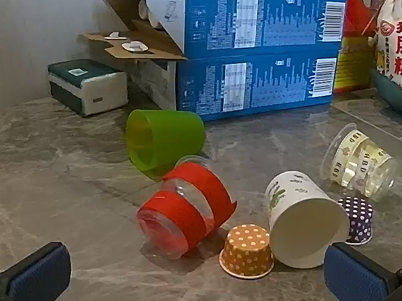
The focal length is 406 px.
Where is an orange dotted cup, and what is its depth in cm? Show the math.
Pixel: (248, 250)
Opposite edges: (239, 225), (250, 279)
Apparent span = sqrt((250 - 239)^2 + (279 - 225)^2) = 55 px
Physical span ≈ 4.9 cm
Distance = focal length * physical span / apparent span = 406 * 4.9 / 55 = 36.2 cm
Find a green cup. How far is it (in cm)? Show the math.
Pixel: (165, 141)
Opposite edges: (126, 145), (204, 145)
Apparent span = 204 - 126 = 78 px
Physical span ≈ 9.9 cm
Distance = focal length * physical span / apparent span = 406 * 9.9 / 78 = 51.5 cm
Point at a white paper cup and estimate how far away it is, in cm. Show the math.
Pixel: (302, 225)
Opposite edges: (272, 249), (324, 192)
Apparent span = sqrt((324 - 272)^2 + (249 - 192)^2) = 77 px
Physical span ≈ 6.6 cm
Distance = focal length * physical span / apparent span = 406 * 6.6 / 77 = 34.8 cm
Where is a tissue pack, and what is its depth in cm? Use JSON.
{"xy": [88, 87], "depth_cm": 63.1}
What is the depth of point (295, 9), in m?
0.607
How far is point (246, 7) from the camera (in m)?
0.566
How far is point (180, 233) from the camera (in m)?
0.335
